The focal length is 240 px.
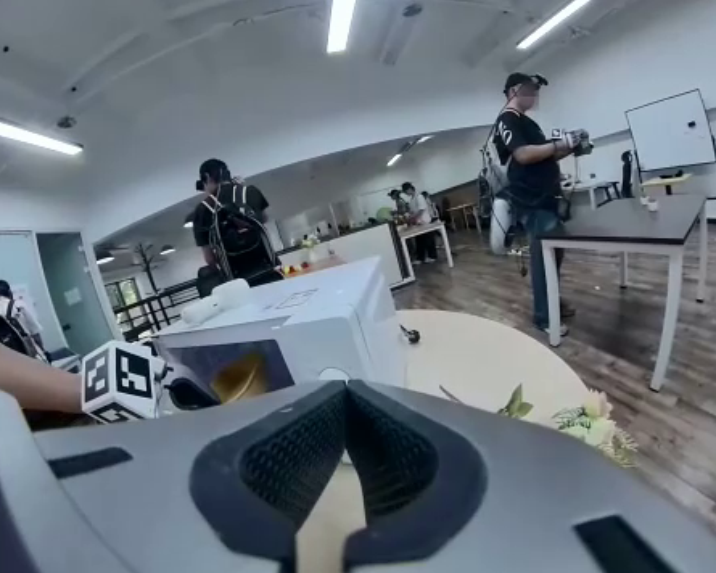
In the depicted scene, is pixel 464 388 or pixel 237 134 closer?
pixel 464 388

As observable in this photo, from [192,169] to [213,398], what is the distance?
371.6cm

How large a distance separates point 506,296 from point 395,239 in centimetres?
170.4

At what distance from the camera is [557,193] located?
4.048ft

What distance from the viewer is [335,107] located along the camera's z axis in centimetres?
293.3

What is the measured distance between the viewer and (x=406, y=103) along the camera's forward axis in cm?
310.7

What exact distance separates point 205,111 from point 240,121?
1.923 feet

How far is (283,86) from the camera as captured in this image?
2.70 meters

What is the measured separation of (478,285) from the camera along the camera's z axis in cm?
287.3

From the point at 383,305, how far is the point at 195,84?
4265mm

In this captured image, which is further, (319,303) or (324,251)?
(324,251)

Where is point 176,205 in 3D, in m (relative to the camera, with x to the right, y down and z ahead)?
(-2.654, -1.139, 2.891)

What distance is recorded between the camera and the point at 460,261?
404.2 cm

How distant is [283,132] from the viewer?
2.90 meters

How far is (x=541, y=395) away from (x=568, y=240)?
3.849 ft

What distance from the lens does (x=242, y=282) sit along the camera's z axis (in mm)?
448

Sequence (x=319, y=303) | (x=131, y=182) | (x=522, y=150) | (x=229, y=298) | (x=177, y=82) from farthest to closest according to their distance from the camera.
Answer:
(x=131, y=182) → (x=177, y=82) → (x=522, y=150) → (x=229, y=298) → (x=319, y=303)

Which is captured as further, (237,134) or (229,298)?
(237,134)

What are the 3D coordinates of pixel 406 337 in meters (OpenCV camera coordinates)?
(0.135, 0.143, 0.678)

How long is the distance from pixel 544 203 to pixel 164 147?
14.674 ft

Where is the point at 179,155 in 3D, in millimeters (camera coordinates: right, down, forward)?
(-2572, -1842, 2681)

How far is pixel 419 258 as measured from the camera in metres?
4.83

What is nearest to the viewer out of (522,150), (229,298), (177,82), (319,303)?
(319,303)
